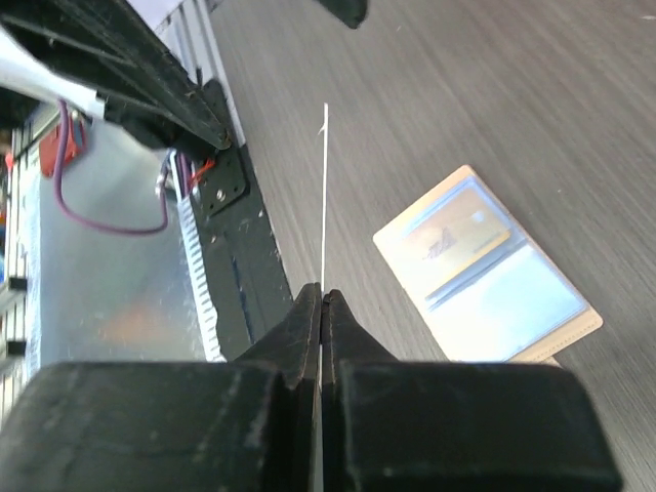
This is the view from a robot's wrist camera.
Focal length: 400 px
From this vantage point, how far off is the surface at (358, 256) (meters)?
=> 0.374 meters
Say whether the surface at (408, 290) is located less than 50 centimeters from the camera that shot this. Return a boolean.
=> True
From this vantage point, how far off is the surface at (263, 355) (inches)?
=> 3.2 inches
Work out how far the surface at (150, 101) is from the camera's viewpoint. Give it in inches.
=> 5.8 inches
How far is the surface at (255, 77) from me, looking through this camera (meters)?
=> 0.511 meters
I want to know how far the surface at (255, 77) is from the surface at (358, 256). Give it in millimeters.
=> 290 millimeters
